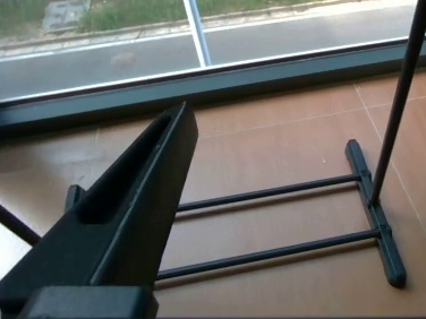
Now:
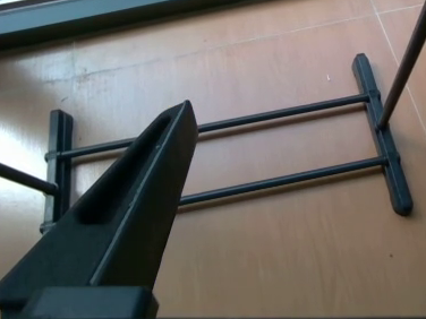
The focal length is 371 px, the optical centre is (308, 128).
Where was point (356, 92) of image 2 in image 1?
[349, 172]
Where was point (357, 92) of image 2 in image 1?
[350, 172]
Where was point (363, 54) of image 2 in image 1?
[354, 140]
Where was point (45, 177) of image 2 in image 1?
hidden
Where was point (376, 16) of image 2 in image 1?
[364, 111]
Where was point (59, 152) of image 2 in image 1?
hidden
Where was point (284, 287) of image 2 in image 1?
out of view
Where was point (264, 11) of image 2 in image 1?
[266, 109]
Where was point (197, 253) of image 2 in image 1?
out of view
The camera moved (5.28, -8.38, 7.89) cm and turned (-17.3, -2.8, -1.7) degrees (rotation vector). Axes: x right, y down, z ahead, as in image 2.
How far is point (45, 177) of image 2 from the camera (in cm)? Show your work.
In image 1: hidden, so can't triangulate
Estimated depth ~ 85.1 cm
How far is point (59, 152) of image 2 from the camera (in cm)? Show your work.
In image 1: hidden, so can't triangulate
Estimated depth ~ 85.1 cm
